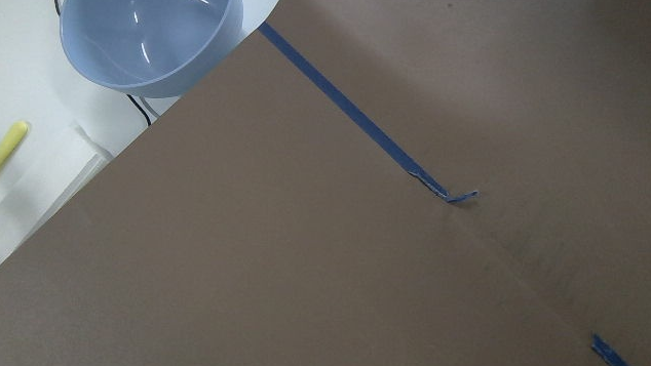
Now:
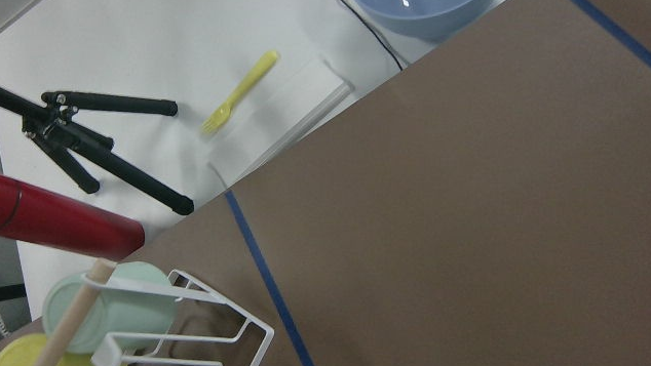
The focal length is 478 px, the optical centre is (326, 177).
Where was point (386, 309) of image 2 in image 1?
out of view
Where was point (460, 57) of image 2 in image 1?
[180, 130]
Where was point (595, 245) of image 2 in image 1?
[319, 335]
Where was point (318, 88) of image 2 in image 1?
[72, 162]
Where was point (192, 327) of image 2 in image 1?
out of view
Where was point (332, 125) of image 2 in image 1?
[52, 224]
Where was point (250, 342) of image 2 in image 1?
out of view
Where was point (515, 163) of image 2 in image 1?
[240, 249]
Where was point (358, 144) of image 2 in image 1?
[81, 244]
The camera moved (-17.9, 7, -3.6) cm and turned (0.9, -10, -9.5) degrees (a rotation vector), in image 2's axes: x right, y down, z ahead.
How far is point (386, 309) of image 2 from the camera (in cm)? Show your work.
Match in image 1: out of view, so can't triangulate
Depth by eye ≈ 42.2 cm
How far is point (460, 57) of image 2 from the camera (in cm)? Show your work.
Match in image 1: (180, 130)
Lens distortion: small
With the camera's turn undone = (180, 130) rotated by (-0.9, 10, 9.5) degrees = (276, 123)
Disparity in x = 276 − 460 = -184 px
Pixels from centre = 276 − 326 = -50 px
Depth = (focal length × move right − pixels from centre × move ahead) ÷ disparity = (478 × (-17.9) − (-50) × (-3.6)) ÷ (-184) = (-8556.2 − 180) ÷ (-184) = -8736.2 ÷ (-184) = 47.5 cm
